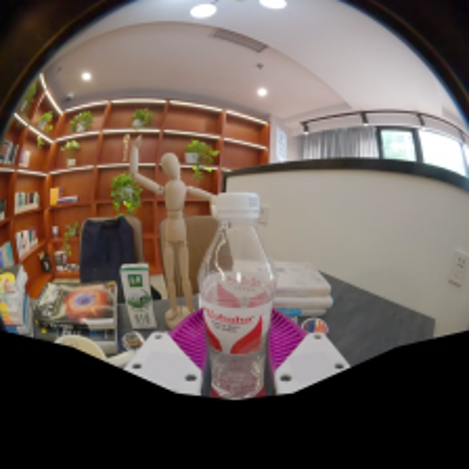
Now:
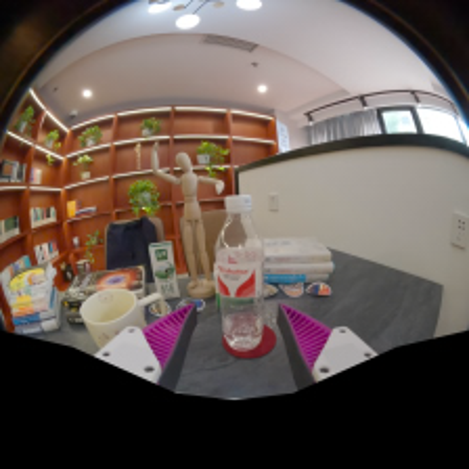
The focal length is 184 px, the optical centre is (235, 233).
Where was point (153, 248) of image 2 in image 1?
[126, 271]
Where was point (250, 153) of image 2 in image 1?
[240, 157]
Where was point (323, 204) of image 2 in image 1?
[319, 224]
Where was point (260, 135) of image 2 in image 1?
[252, 139]
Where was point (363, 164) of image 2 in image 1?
[370, 188]
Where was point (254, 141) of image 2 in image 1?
[245, 145]
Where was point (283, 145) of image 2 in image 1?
[280, 154]
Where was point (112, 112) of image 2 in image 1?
[106, 98]
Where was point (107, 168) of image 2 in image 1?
[93, 157]
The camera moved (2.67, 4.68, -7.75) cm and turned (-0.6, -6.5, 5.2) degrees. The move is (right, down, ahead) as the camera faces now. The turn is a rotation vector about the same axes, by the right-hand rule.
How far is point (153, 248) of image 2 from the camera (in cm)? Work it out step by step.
Same point in image 1: (126, 271)
Lens distortion: too large to triangulate
Depth ≈ 36.5 cm
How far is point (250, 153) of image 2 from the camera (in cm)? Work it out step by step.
Same point in image 1: (240, 157)
Lens distortion: too large to triangulate
Depth ≈ 255.6 cm
